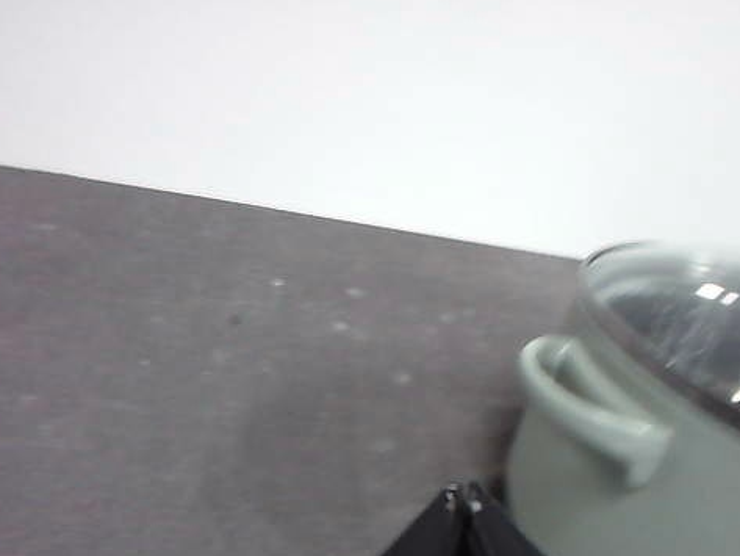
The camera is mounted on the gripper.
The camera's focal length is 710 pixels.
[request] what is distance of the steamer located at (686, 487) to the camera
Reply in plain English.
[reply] In camera coordinates, the steamer located at (686, 487) has a depth of 25.2 centimetres.
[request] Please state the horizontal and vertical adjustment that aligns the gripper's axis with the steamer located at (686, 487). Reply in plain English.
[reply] To line the gripper up with the steamer located at (686, 487) in its own frame, it should move 7.9 centimetres right and 5.8 centimetres down.
